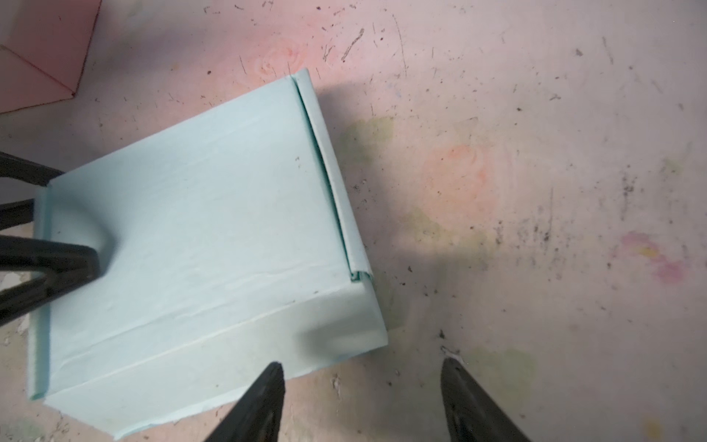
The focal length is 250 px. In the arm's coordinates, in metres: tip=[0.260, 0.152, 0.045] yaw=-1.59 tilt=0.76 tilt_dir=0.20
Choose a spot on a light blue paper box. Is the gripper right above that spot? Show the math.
Light blue paper box: pixel (212, 214)
Spot straight below the gripper: (370, 355)
Offset right in the image ≈ -0.066 m
Offset up in the image ≈ 0.061 m
Image right, in the arm's axes = (cos(yaw), sin(yaw)) = (cos(-1.59), sin(-1.59)) = (-0.019, -1.000)
Image up, in the arm's axes = (-sin(yaw), cos(yaw)) = (1.000, -0.019)
Move = offset right * image right + offset up * image up = -0.066 * (-0.019, -1.000) + 0.061 * (1.000, -0.019) = (0.062, 0.065) m
Target = tip + move = (0.260, 0.152) + (0.062, 0.065) = (0.322, 0.217) m
Distance to move = sqrt(0.062^2 + 0.065^2) = 0.090 m
Lined up (within 0.02 m)? 0.090 >= 0.02, so no
